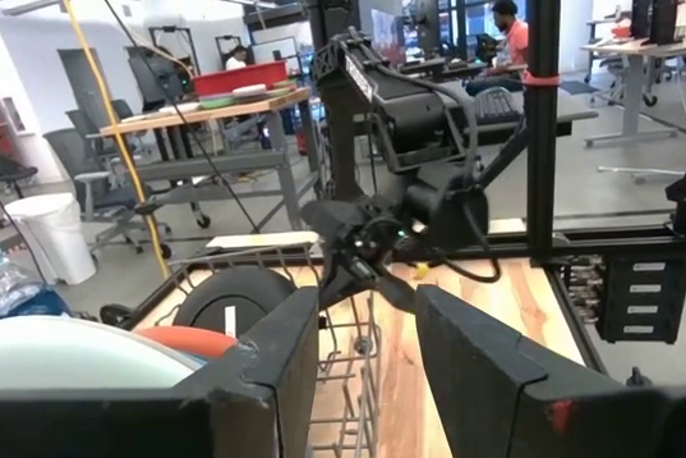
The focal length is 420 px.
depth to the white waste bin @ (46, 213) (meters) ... 2.425
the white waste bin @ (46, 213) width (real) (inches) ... 12.7
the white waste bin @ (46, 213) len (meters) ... 0.595
